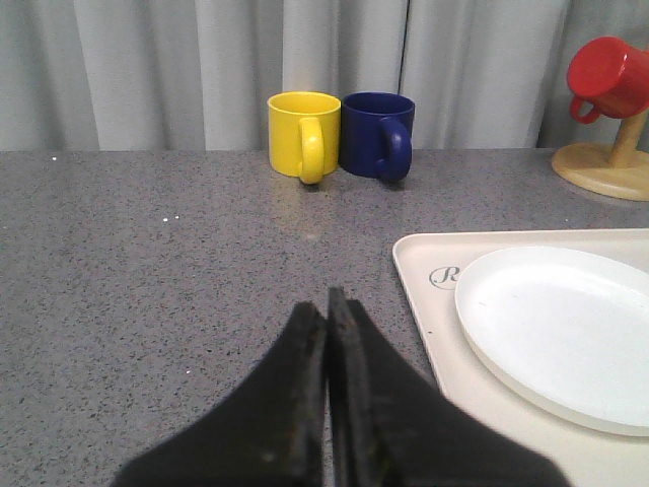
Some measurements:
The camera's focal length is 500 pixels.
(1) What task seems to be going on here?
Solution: Arranging mugs and dishes
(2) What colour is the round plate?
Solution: White
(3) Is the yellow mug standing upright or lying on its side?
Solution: The yellow mug is standing upright.
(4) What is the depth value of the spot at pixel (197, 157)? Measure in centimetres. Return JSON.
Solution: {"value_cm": 64.5}
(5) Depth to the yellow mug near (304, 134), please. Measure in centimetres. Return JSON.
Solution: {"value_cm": 55.0}
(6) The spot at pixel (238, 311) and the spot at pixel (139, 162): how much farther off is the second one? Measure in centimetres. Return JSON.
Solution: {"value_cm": 24.1}
